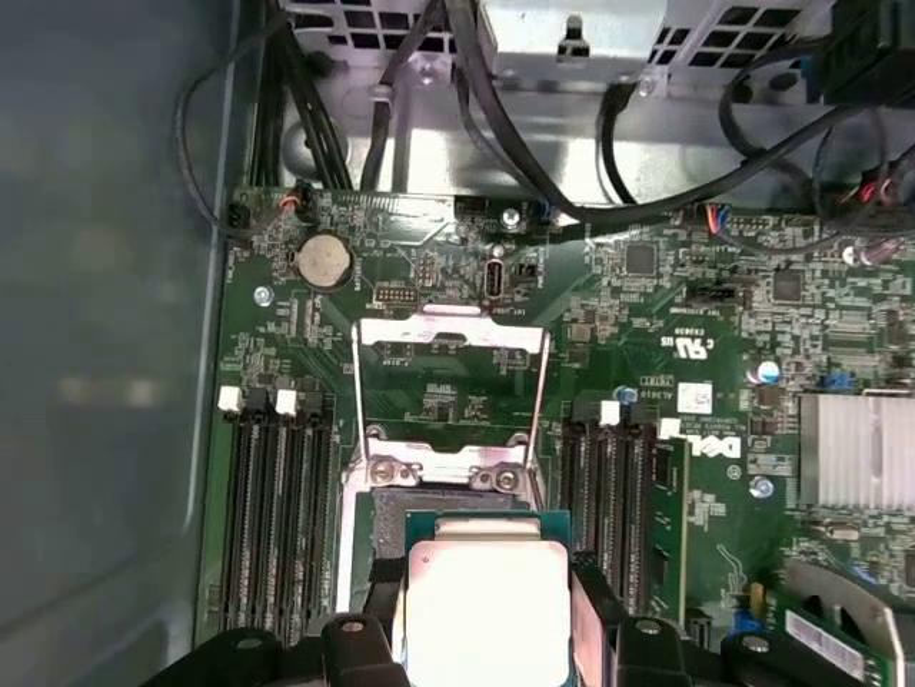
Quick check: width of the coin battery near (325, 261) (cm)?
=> About 2.2 cm
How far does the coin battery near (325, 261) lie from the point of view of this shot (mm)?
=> About 216 mm
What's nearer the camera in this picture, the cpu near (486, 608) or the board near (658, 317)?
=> The cpu
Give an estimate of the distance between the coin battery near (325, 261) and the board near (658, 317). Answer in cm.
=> About 13.0 cm
